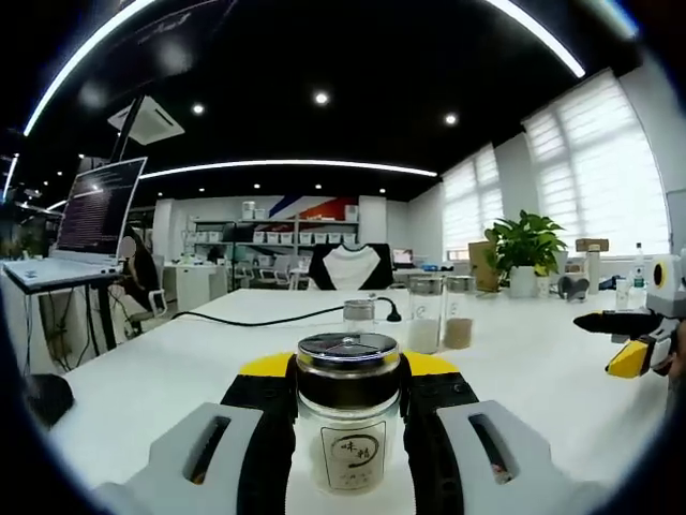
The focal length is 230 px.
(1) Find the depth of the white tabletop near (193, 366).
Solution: 0.7 ft
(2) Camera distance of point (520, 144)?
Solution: 6.6 ft
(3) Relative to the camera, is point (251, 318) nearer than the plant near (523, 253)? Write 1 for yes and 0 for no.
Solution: 1
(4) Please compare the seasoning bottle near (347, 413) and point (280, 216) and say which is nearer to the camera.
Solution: the seasoning bottle near (347, 413)
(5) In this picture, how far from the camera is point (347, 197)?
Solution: 17.7 ft
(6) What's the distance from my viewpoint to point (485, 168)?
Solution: 9.3 ft
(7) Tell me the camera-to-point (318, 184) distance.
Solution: 16.9 ft
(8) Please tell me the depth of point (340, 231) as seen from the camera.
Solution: 17.1 ft
